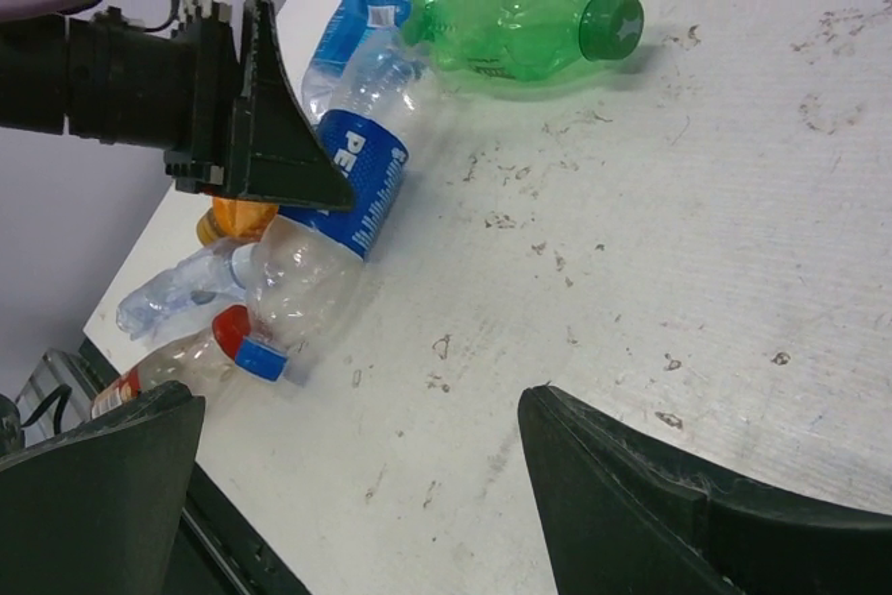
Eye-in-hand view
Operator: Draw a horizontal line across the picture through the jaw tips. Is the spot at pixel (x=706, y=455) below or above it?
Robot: Below
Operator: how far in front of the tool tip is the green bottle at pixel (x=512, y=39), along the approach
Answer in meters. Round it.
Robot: 0.26 m
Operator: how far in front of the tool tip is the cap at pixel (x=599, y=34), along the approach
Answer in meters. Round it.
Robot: 0.22 m
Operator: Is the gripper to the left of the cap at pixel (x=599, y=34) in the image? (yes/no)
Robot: Yes
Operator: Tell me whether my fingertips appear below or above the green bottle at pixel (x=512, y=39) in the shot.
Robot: Below
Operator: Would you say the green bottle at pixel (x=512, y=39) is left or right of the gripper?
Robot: Right
